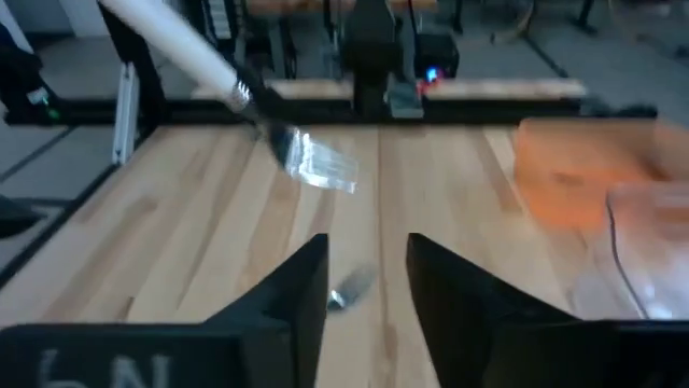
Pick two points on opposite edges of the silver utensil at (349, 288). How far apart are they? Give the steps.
Physical span: about 2.6 cm
Edge pixels: (342, 280), (360, 300)
Apparent span = sqrt((360 - 342)^2 + (300 - 280)^2) = 27 px
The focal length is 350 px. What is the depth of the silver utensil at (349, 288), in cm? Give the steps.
Distance = focal length * physical span / apparent span = 350 * 2.6 / 27 = 33.7 cm
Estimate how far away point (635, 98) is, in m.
2.434
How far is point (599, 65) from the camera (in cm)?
292.8
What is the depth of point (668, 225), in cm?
36.0
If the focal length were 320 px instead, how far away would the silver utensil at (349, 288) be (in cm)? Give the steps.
Distance = focal length * physical span / apparent span = 320 * 2.6 / 27 = 30.8 cm
